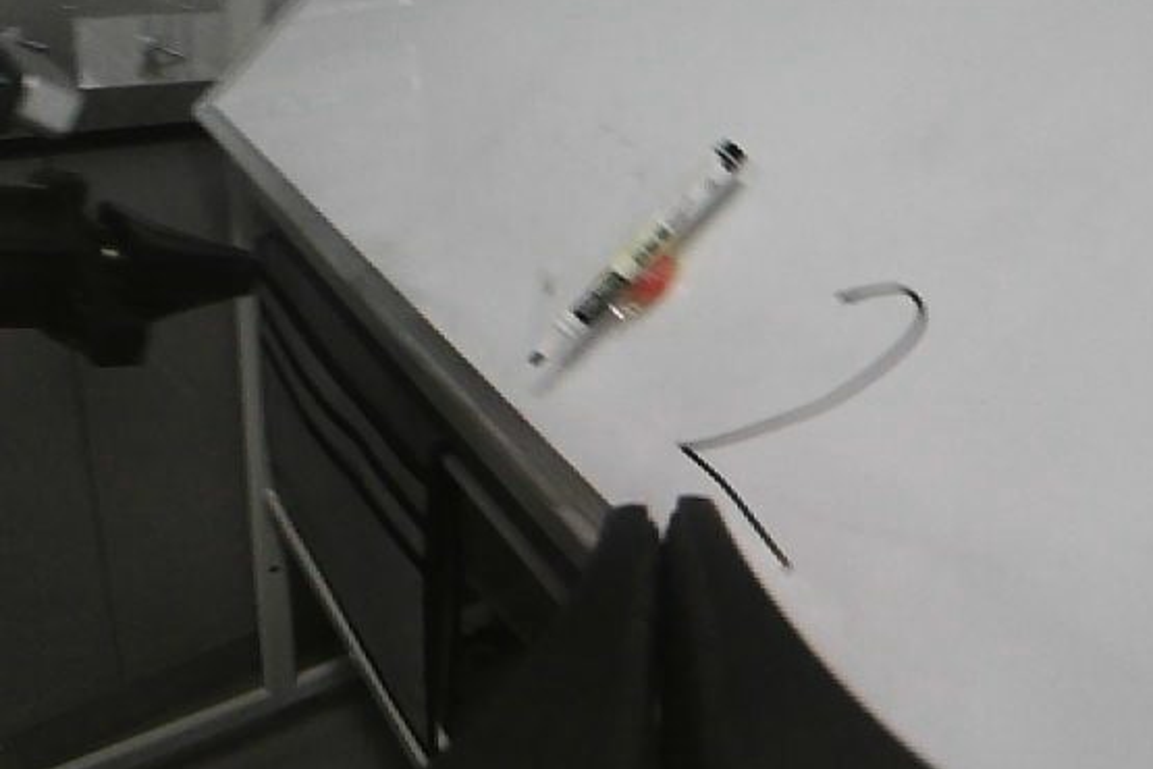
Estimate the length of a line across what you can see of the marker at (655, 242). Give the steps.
Actual size ≈ 14.1 cm
Edge pixels: (542, 365), (741, 150)
Size in the image = √((741 - 542)² + (365 - 150)²) = 293 px
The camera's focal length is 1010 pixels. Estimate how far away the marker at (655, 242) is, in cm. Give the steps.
Depth = focal length × actual size / size in the image = 1010 × 14.1 / 293 = 48.6 cm
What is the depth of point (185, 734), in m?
1.257
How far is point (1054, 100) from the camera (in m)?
0.401
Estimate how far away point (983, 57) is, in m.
0.429
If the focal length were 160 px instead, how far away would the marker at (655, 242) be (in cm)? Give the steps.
Depth = focal length × actual size / size in the image = 160 × 14.1 / 293 = 7.7 cm
